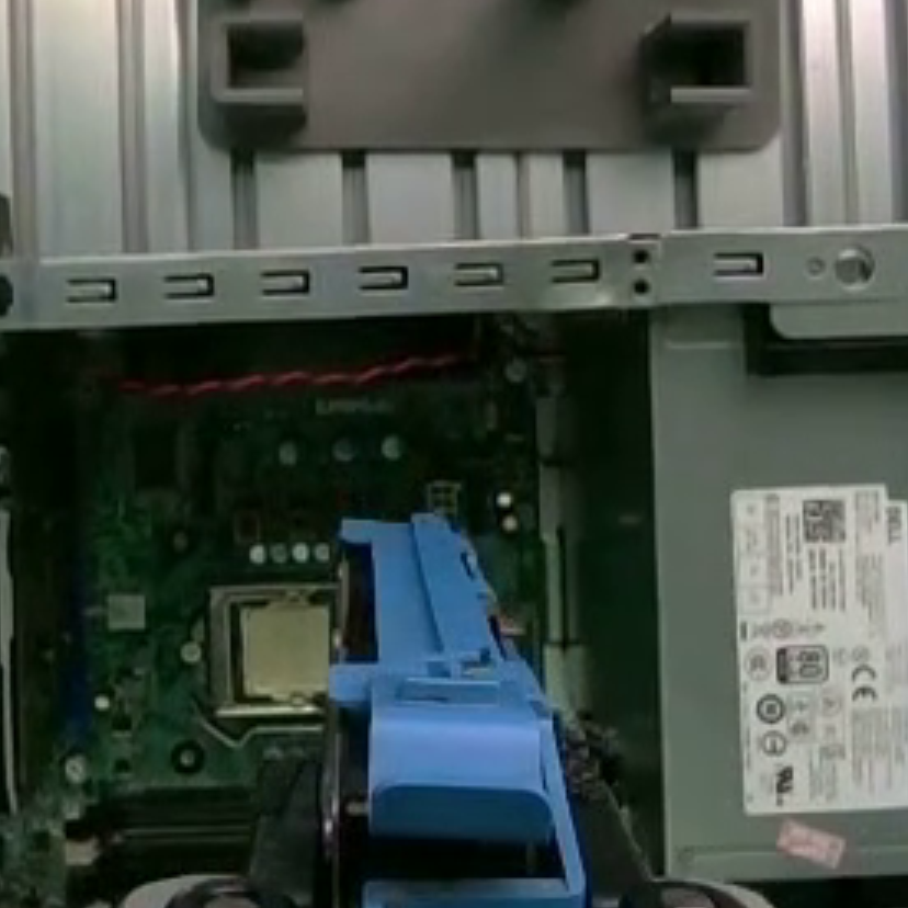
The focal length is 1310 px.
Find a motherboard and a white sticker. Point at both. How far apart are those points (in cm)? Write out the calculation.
Motherboard: at (87, 531), depth ≈ 45.0 cm
White sticker: at (827, 616), depth ≈ 31.0 cm
Offset in the image plane ≈ 20.4 cm
Depth offset = 45.0 − 31.0 = 14.0 cm
Straight-line distance = √(offset in the image plane² + depth offset²) = √(20.4² + 14.0²) = 24.7 cm
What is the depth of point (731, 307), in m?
0.309
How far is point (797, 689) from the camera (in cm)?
31.0
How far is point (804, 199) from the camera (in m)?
0.470
